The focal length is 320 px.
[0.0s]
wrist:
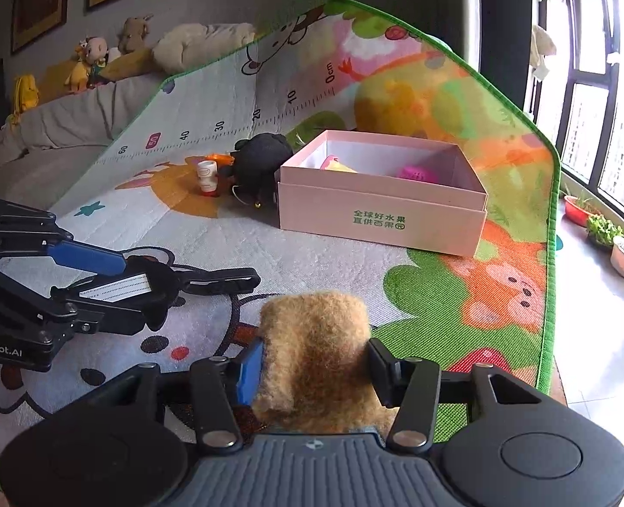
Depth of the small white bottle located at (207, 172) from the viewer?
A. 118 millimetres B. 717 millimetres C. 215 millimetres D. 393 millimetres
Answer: D. 393 millimetres
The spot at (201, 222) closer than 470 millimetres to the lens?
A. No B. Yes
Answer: B. Yes
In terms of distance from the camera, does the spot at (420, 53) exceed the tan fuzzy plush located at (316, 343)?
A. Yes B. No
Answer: A. Yes
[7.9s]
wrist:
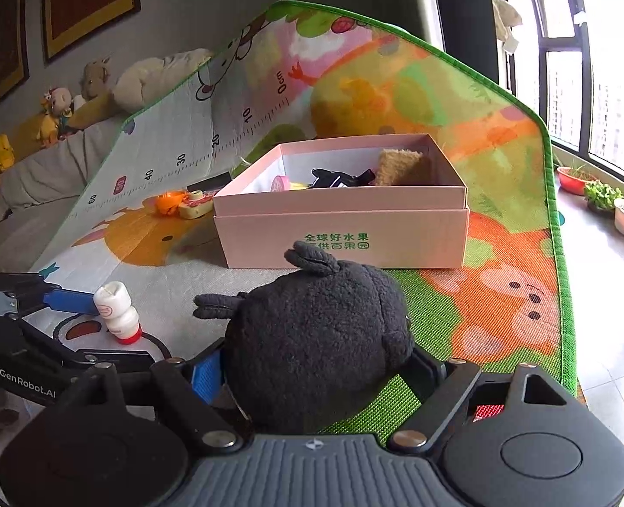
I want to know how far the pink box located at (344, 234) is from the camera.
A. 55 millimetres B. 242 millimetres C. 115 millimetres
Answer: B. 242 millimetres
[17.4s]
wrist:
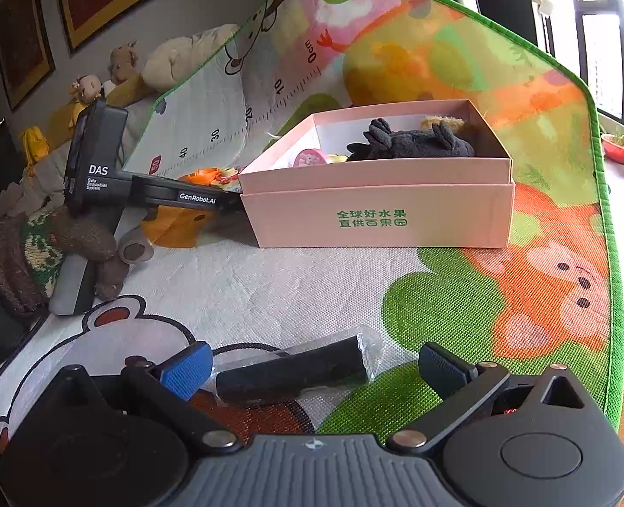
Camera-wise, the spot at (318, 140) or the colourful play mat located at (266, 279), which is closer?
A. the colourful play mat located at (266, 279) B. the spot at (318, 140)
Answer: A. the colourful play mat located at (266, 279)
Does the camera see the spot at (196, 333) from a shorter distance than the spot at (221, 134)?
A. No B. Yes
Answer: B. Yes
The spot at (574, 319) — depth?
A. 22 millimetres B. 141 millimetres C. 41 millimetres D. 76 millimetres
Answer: B. 141 millimetres
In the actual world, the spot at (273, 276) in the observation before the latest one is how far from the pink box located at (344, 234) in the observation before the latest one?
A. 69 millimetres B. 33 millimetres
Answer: A. 69 millimetres
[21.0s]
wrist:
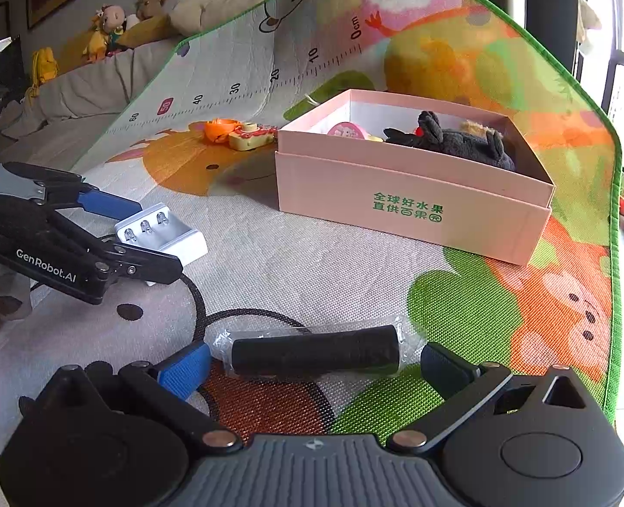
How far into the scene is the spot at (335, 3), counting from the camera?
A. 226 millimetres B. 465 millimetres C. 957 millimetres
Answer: B. 465 millimetres
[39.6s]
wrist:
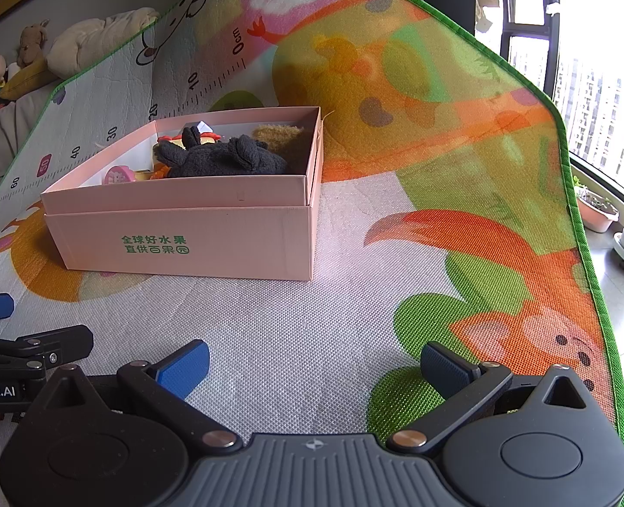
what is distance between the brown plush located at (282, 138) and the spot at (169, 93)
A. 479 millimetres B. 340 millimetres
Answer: B. 340 millimetres
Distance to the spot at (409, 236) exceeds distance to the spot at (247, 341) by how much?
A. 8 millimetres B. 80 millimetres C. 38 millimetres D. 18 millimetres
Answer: B. 80 millimetres
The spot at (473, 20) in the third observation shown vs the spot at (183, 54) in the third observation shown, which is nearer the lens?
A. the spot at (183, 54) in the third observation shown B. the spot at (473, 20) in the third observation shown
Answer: B. the spot at (473, 20) in the third observation shown
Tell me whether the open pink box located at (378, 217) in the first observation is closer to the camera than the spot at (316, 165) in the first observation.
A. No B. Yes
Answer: B. Yes
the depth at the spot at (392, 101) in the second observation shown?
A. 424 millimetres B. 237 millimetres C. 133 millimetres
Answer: A. 424 millimetres
